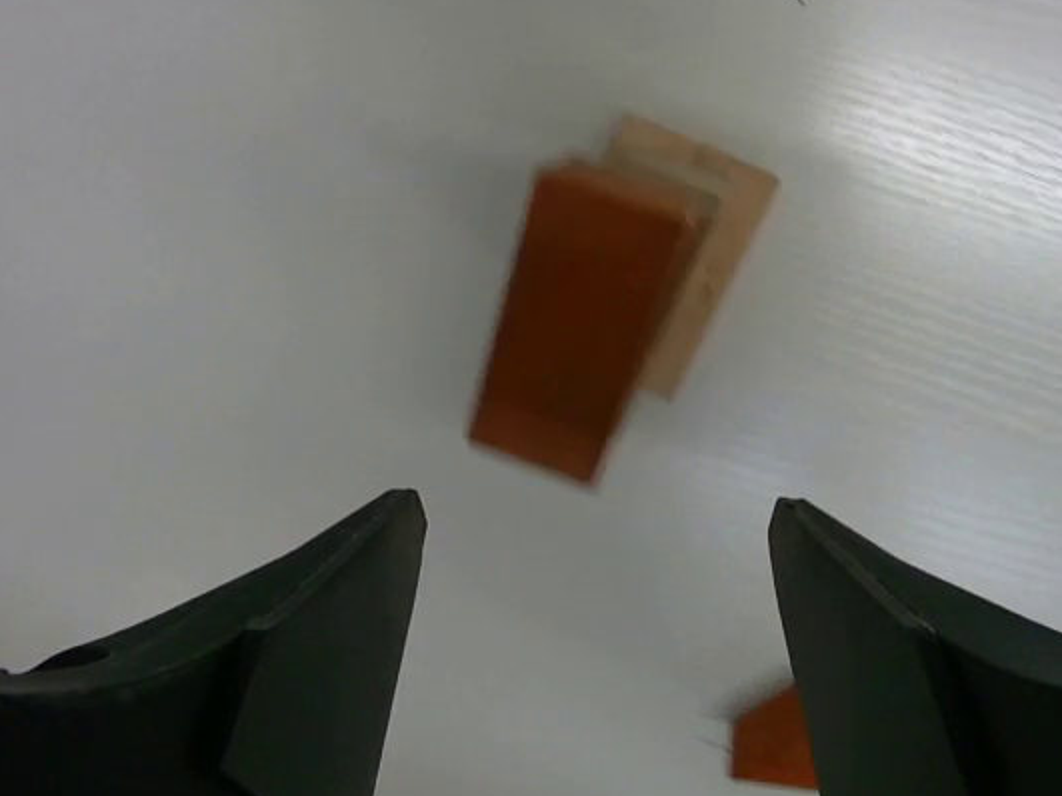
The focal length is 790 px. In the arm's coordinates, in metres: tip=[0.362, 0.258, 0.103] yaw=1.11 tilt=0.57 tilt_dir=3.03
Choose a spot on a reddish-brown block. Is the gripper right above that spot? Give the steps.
Reddish-brown block: pixel (581, 321)
Going straight down, the gripper lands at: (607, 479)
Error right in the image ≈ -0.004 m
Error up in the image ≈ 0.034 m
Image right, in the arm's axes = (cos(yaw), sin(yaw)) = (cos(1.11), sin(1.11)) = (0.445, 0.896)
Image up, in the arm's axes = (-sin(yaw), cos(yaw)) = (-0.896, 0.445)
Move = error right × image right + error up × image up = -0.004 × (0.445, 0.896) + 0.034 × (-0.896, 0.445) = (-0.032, 0.012) m
Target = tip + move = (0.362, 0.258) + (-0.032, 0.012) = (0.330, 0.270) m
Distance to move = √((-0.032)² + 0.012²) = 0.034 m
Lined up (within 0.02 m)? 0.034 ≥ 0.02, so no
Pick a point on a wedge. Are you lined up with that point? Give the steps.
Wedge: pixel (775, 741)
Going straight down, the gripper lands at: (607, 479)
Error right in the image ≈ 0.043 m
Error up in the image ≈ -0.138 m
Image right, in the arm's axes = (cos(yaw), sin(yaw)) = (cos(1.11), sin(1.11)) = (0.445, 0.896)
Image up, in the arm's axes = (-sin(yaw), cos(yaw)) = (-0.896, 0.445)
Move = error right × image right + error up × image up = 0.043 × (0.445, 0.896) + (-0.138) × (-0.896, 0.445) = (0.143, -0.023) m
Target = tip + move = (0.362, 0.258) + (0.143, -0.023) = (0.505, 0.235) m
Distance to move = √(0.143² + (-0.023)²) = 0.145 m
Lined up (within 0.02 m)? 0.145 ≥ 0.02, so no
